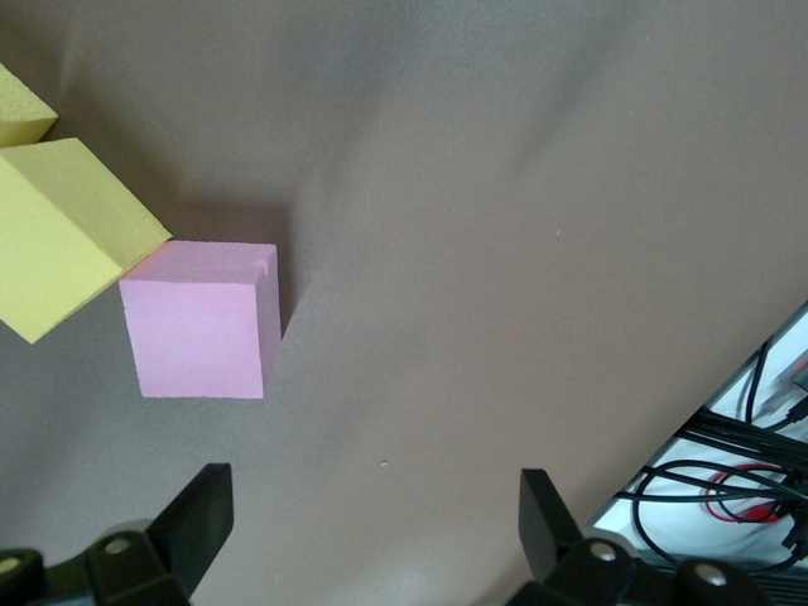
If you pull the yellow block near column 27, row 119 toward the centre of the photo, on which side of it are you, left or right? right
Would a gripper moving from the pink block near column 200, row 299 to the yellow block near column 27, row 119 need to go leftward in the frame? yes
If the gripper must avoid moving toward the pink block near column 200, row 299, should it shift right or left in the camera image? right
